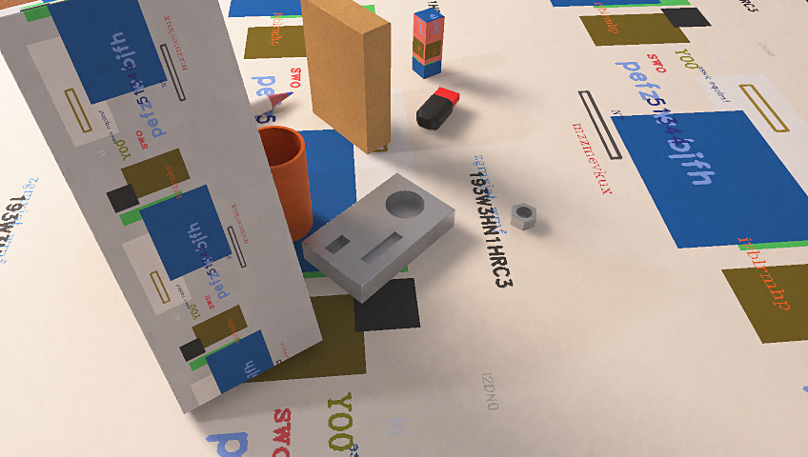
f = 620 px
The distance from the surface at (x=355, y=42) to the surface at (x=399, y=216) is 139 mm.
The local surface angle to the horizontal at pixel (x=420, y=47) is 90°.
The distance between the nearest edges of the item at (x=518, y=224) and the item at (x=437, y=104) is 119 mm.
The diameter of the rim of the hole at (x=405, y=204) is 31 mm.
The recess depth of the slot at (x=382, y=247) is 4 mm.
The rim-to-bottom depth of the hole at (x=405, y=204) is 12 mm.
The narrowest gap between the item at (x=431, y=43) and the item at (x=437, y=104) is 36 mm.
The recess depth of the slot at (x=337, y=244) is 7 mm.
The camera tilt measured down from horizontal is 47°.
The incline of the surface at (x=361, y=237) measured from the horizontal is 0°.
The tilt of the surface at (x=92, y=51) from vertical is 18°.
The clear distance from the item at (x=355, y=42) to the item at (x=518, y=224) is 133 mm.
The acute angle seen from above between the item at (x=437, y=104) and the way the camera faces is 29°.
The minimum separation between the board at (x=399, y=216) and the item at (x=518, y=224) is 46 mm.
